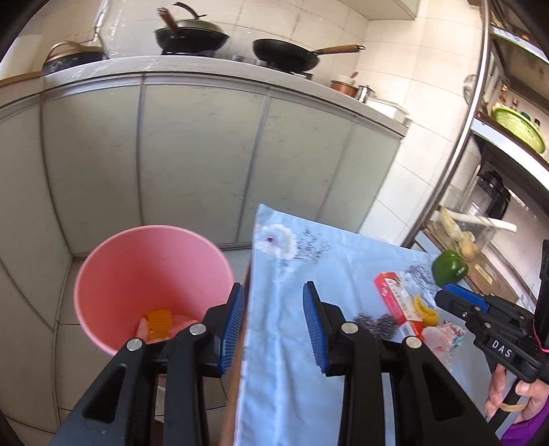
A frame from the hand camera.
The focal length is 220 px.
Operator: Point to the crumpled pale wrapper.
Robot: [443, 335]
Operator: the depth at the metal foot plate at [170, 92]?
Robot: Not in the image.
Operator: Does this frame include the round pink plastic bin?
Robot: Yes.
Operator: How far is the spot at pixel [129, 218] away from the flat red-and-white carton at [399, 305]?
Robot: Approximately 84.0 centimetres.
Operator: What distance is the spot at pixel [285, 397] from the camera at?
Robot: Approximately 16.6 centimetres.
